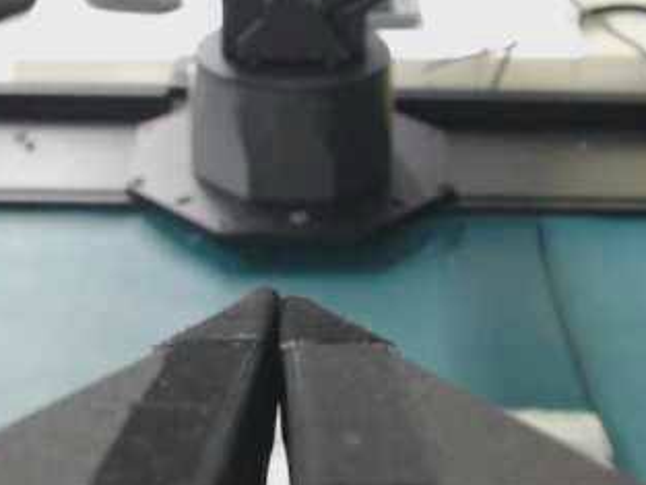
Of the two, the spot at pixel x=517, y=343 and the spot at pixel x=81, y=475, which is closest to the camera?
the spot at pixel x=81, y=475
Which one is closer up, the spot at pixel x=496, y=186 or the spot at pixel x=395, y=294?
the spot at pixel x=395, y=294
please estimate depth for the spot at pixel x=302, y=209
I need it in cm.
77.3 centimetres
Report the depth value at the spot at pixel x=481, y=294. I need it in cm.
73.1 centimetres
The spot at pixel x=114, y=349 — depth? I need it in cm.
67.9 centimetres
